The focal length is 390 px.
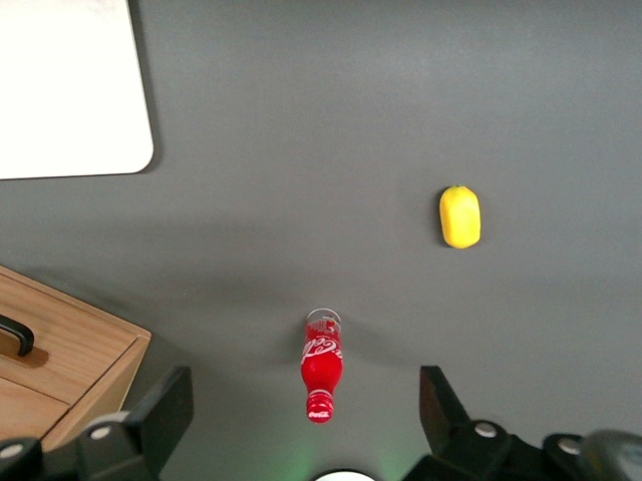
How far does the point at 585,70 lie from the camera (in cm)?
46.6

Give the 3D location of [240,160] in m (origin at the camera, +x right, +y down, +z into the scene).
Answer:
(-0.111, -0.104, 0.501)

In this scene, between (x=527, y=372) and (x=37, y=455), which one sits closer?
(x=37, y=455)

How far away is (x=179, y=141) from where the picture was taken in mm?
494

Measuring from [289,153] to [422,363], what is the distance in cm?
37.1

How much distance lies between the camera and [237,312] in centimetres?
56.7

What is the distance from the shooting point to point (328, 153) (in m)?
0.50

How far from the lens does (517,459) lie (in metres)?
0.09

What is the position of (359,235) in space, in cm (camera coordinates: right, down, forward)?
(4.6, -0.7, 53.1)

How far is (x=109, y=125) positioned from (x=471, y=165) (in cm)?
46.6

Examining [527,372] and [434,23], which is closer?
[434,23]

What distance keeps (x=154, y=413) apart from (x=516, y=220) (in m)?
0.52

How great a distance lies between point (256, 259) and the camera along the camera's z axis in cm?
54.2

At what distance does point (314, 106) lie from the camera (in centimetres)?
48.0

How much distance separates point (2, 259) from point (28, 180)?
12.8cm

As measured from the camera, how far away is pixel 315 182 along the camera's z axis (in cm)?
50.9

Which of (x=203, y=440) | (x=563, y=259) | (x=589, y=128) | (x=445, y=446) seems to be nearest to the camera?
(x=445, y=446)

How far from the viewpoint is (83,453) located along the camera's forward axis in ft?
0.29

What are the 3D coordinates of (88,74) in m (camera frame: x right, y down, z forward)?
(-0.290, -0.204, 0.468)

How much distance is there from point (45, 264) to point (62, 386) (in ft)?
0.67

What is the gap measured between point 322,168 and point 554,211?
31.9 cm

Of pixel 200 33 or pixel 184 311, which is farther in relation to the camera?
pixel 184 311

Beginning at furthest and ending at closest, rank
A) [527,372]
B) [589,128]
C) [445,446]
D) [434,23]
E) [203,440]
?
[203,440] → [527,372] → [589,128] → [434,23] → [445,446]
